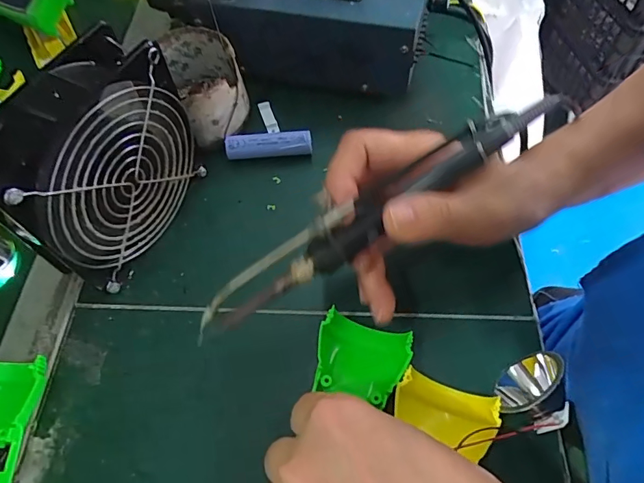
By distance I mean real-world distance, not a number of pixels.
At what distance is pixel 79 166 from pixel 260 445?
0.180m

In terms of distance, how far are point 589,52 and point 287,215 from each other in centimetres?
111.4

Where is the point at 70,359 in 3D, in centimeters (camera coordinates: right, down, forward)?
(-15.7, 7.4, 28.1)

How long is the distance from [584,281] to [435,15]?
10.77 inches

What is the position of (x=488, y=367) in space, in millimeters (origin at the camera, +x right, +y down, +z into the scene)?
(99, 75, 269)

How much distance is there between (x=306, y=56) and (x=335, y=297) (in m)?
0.197

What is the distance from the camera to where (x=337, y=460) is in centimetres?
16.1

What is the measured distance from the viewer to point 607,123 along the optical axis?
0.901 feet

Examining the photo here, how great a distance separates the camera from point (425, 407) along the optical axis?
25.3 centimetres

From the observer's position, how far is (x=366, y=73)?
1.170ft

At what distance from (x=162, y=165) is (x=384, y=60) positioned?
0.182 m

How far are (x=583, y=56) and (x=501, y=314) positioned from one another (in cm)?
109.5

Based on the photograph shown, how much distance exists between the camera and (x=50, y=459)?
253 millimetres

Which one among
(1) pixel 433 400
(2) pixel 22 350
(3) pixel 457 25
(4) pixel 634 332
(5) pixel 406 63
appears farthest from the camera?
(3) pixel 457 25

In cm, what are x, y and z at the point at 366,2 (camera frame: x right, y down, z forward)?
(3.3, -17.7, 33.3)

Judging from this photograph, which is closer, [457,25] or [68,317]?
[68,317]

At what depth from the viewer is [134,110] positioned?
0.247 m

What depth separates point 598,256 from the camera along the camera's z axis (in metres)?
0.535

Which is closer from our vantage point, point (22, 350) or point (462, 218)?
point (462, 218)

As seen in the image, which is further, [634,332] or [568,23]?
[568,23]

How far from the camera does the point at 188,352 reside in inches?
10.98

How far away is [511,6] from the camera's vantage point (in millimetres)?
692

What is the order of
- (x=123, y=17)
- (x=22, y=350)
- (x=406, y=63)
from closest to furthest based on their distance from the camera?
(x=22, y=350) < (x=406, y=63) < (x=123, y=17)
